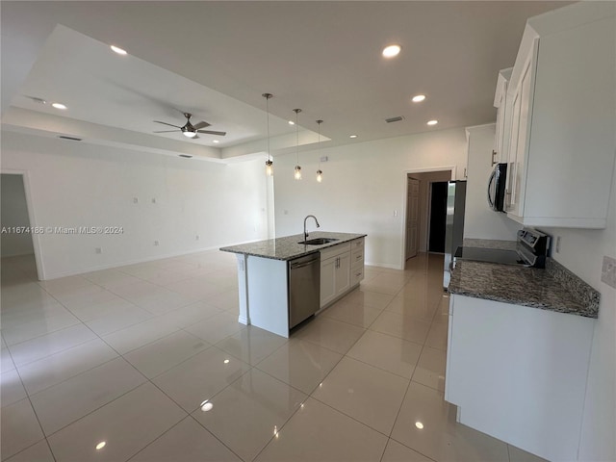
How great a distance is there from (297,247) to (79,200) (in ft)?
17.3

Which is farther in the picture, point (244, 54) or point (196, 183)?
point (196, 183)

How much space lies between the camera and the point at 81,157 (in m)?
5.24

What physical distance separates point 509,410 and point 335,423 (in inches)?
41.7

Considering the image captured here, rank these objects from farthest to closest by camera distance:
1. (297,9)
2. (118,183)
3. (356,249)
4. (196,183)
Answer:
1. (196,183)
2. (118,183)
3. (356,249)
4. (297,9)

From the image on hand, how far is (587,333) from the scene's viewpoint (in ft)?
4.21

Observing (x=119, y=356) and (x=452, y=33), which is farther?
(x=119, y=356)

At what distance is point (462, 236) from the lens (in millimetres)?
3781

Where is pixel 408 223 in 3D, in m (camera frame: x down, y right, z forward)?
(-0.17, 2.42, 5.99)

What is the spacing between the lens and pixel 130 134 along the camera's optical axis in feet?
17.2

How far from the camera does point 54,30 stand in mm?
2041

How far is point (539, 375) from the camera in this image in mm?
1395

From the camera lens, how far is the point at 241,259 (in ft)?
9.82

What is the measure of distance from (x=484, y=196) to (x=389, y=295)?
194cm

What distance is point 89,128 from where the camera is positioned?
15.5ft

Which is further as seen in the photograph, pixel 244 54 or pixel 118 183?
pixel 118 183

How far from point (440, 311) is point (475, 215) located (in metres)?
1.44

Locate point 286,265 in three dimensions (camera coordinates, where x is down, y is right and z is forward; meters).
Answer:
(0.36, -0.23, 2.62)

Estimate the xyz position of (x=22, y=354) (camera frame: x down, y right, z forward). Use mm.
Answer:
(1225, -2827, 2465)

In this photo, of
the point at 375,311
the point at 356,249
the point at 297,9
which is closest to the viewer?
the point at 297,9

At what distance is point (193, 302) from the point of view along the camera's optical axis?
372 cm

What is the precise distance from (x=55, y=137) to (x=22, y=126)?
25.4 inches

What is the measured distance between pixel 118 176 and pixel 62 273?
234cm
